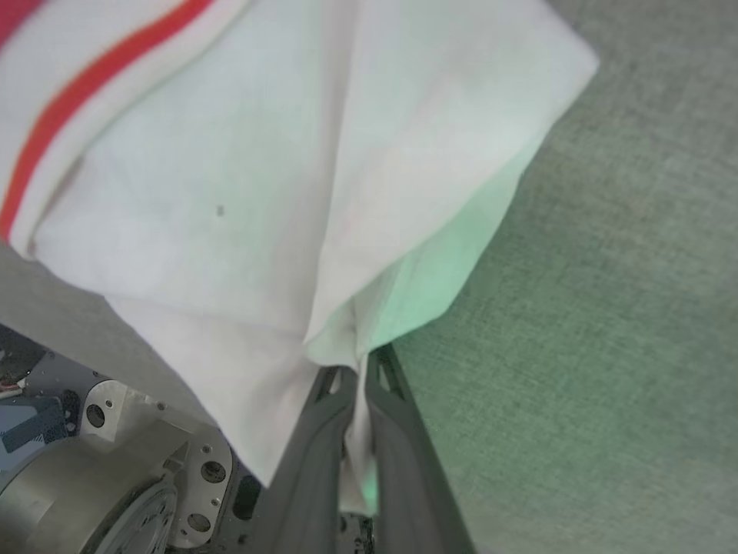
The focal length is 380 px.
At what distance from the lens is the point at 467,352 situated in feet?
0.319

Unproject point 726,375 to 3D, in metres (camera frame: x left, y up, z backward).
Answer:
(-0.082, -0.023, -0.089)

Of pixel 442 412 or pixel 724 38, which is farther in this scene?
pixel 442 412

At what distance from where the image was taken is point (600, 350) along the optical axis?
0.092 m

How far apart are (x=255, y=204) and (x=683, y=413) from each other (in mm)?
114

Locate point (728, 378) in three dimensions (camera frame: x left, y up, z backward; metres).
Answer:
(-0.082, -0.023, -0.089)

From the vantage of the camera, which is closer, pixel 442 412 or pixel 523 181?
pixel 523 181

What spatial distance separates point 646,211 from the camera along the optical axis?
82mm

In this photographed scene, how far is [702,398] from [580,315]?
0.036 m

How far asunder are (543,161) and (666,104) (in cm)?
2.4

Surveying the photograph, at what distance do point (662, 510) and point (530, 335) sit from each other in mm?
63

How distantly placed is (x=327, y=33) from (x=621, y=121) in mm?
62

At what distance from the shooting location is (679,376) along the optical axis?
0.297 ft

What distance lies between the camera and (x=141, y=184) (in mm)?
93

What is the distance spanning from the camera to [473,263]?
90mm

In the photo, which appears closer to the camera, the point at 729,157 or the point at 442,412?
the point at 729,157

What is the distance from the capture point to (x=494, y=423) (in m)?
0.102

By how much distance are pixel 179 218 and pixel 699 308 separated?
12.3cm

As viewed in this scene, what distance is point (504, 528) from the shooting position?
113mm

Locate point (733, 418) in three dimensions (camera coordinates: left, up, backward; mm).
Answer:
(-86, -34, -91)

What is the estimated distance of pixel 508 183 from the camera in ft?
0.267
